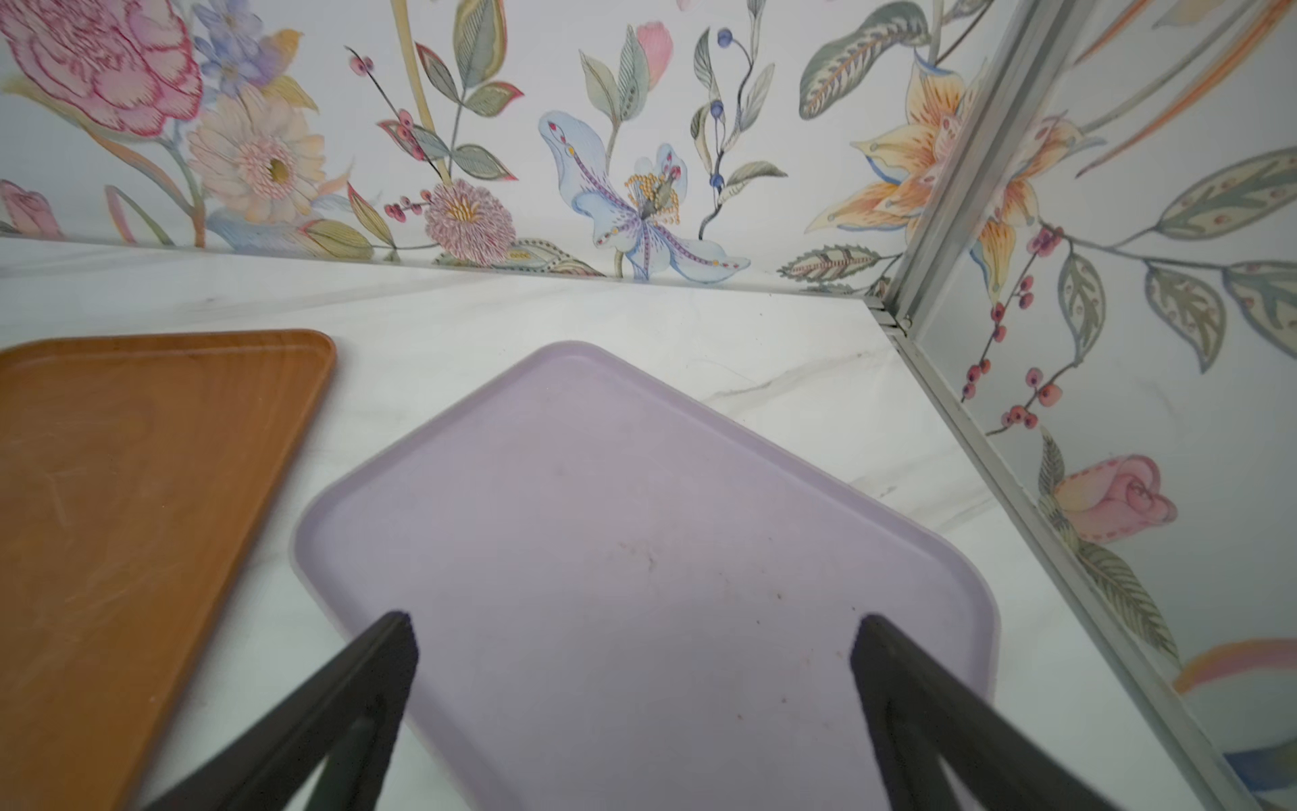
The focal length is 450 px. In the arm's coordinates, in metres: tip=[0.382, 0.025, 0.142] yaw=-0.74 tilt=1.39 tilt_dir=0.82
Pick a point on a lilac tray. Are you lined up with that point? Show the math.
Lilac tray: at (631, 506)
Going straight down, the gripper lands at: (614, 809)
Offset right in the image ≈ 0.004 m
Offset up in the image ≈ 0.124 m
Image right, in the arm's axes = (cos(yaw), sin(yaw)) = (cos(-0.74), sin(-0.74)) = (0.738, -0.674)
Image up, in the arm's axes = (-sin(yaw), cos(yaw)) = (0.674, 0.738)
Move = offset right × image right + offset up × image up = 0.004 × (0.738, -0.674) + 0.124 × (0.674, 0.738) = (0.087, 0.089) m
Goal = tip + move = (0.382, 0.025) + (0.087, 0.089) = (0.469, 0.114) m
Length of the move = √(0.087² + 0.089²) = 0.124 m
Lined up (within 0.02 m)? 0.124 ≥ 0.02, so no
